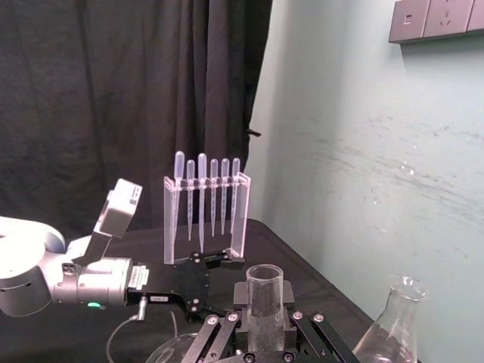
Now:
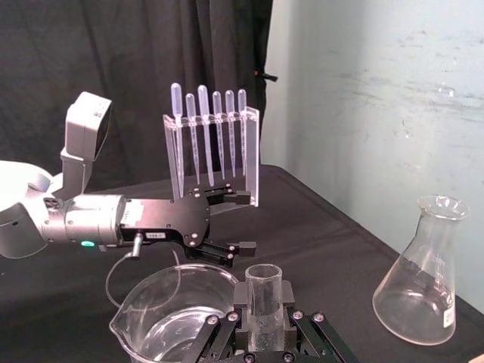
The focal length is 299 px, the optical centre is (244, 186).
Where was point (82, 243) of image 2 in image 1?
[88, 304]
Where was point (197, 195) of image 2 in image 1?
[197, 260]
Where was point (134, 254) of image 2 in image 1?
[140, 317]
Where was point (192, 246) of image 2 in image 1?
[194, 311]
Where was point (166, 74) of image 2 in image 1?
[158, 123]
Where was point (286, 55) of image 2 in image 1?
[269, 114]
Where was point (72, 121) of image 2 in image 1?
[112, 207]
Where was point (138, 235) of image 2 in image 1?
[143, 298]
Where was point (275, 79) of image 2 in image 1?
[258, 135]
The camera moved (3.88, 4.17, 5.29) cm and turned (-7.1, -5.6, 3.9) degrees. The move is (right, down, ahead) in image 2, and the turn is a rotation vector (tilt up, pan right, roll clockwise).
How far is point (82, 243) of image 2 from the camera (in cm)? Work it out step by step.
Same point in image 1: (88, 304)
Lens distortion: small
Corrected for the turn = (88, 304) rotated by (7.1, 5.6, -3.9) degrees = (135, 267)
Parallax in x = 135 - 82 = 53 px
Pixels from centre = 135 - 244 = -109 px
Depth = (focal length * move right - pixels from centre * move ahead) / parallax = (299 * 3.88 - (-109) * 5.29) / 53 = (1160.12 - (-576.61)) / 53 = 1736.73 / 53 = 32.8 cm
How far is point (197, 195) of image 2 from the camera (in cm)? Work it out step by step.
Same point in image 1: (197, 260)
Lens distortion: small
Corrected for the turn = (197, 260) rotated by (7.1, 5.6, -3.9) degrees = (231, 223)
Parallax in x = 231 - 197 = 34 px
Pixels from centre = 231 - 244 = -13 px
Depth = (focal length * move right - pixels from centre * move ahead) / parallax = (299 * 3.88 - (-13) * 5.29) / 34 = (1160.12 - (-68.77)) / 34 = 1228.89 / 34 = 36.1 cm
